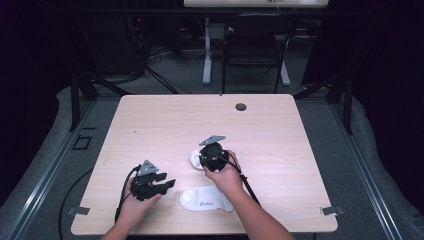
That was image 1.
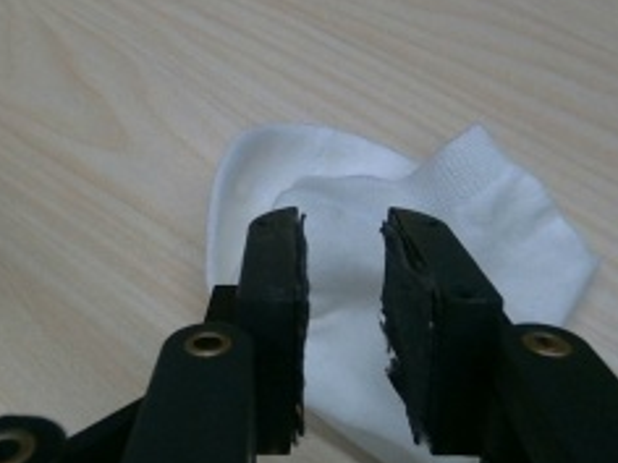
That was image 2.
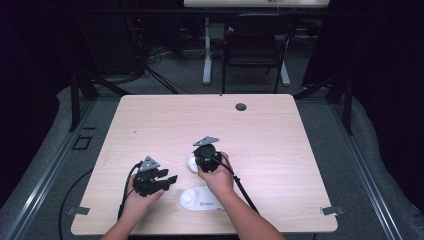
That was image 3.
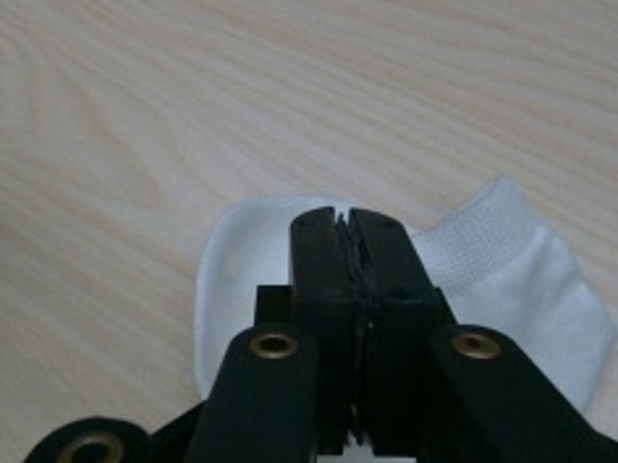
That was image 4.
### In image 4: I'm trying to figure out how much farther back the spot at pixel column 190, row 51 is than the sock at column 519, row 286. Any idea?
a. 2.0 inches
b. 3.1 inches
a

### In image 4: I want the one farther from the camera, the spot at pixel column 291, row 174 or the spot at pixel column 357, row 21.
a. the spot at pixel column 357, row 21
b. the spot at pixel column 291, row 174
a

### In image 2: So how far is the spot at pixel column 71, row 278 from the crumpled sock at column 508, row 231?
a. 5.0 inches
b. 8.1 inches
a

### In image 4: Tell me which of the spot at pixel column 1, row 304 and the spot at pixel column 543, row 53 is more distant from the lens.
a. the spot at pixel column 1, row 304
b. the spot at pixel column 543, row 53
b

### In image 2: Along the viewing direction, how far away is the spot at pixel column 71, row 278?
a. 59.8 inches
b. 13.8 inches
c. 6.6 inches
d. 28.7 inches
c

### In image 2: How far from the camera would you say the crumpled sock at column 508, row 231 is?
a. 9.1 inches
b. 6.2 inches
b

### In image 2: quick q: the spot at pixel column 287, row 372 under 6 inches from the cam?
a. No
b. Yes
b

